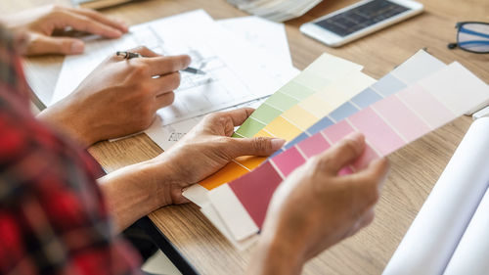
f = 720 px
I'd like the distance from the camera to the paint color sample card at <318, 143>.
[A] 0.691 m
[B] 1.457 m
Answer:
A
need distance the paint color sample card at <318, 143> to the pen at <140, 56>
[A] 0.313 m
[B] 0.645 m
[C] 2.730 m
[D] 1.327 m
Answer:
A
